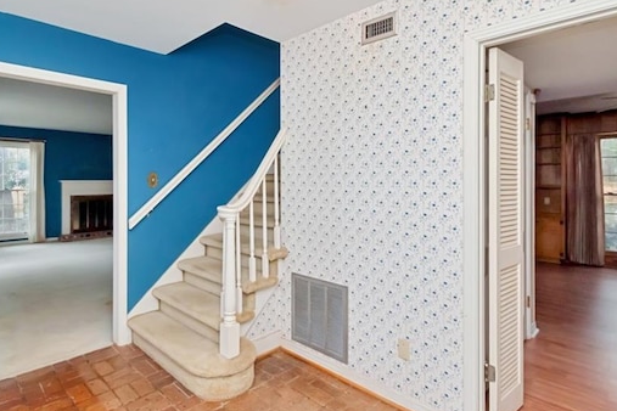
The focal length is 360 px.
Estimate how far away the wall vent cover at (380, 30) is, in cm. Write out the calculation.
Opposite edges: (361, 34), (396, 23)
Actual span ~ 22.2 cm
Span in the image = sqrt((396 - 361)**2 + (34 - 23)**2) = 37 px
Distance from the camera = focal length * actual span / span in the image = 360 * 22.2 / 37 = 216.0 cm
